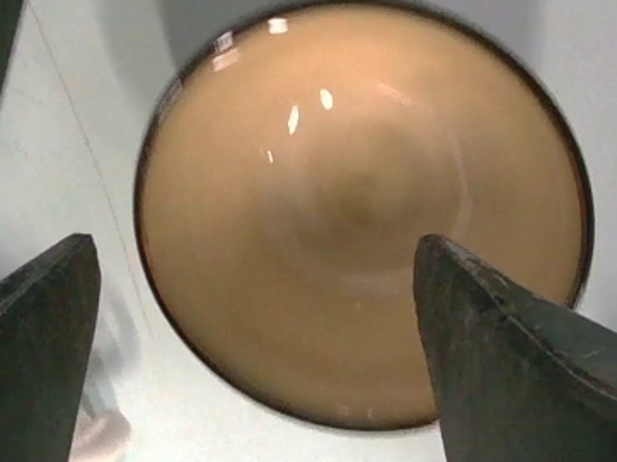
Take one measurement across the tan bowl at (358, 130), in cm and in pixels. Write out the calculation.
True size: about 12.7 cm
Edge pixels: (190, 344), (519, 66)
Size in the image = sqrt((519 - 190)^2 + (344 - 66)^2) = 431 px
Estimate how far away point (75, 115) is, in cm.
29.4
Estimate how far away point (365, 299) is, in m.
0.257
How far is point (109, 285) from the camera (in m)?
0.307
